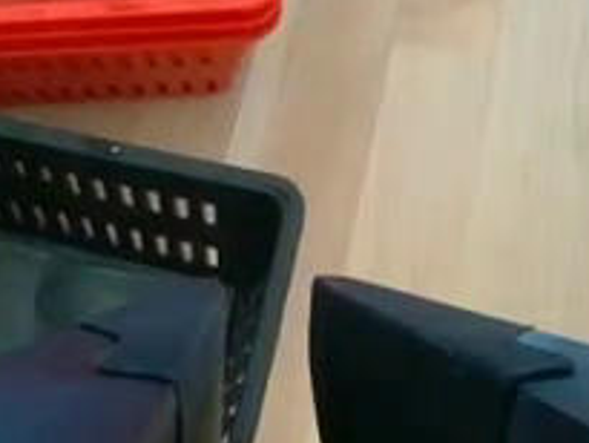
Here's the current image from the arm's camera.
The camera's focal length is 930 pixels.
What is the depth value of the point at <507, 64>? Answer in a sentence.
Answer:
Measured from the camera, the point at <507, 64> is 47.1 cm away.
Is it the point at <320, 159> or the point at <124, 378> that's closer to the camera? Answer in a sentence.
Answer:
Out of the point at <320, 159> and the point at <124, 378>, closest to the camera is the point at <124, 378>.
Give me the depth of the point at <372, 257>. Answer in a sentence.
Answer:
From the viewpoint of this photo, the point at <372, 257> is 43.4 cm away.
How far apart, point to point, are the point at <320, 159> and the point at <507, 64>? Answer in a sentence.
Answer:
The actual distance between the point at <320, 159> and the point at <507, 64> is close to 10.5 cm.
How far away does the point at <406, 283> sit from the point where this was shot? Tell me briefly.
Answer:
The depth at the point at <406, 283> is 43.0 cm.
So how far away from us is the point at <587, 266> in this picture? Answer in a sentence.
Answer:
The point at <587, 266> appears at a camera distance of 43.4 cm.
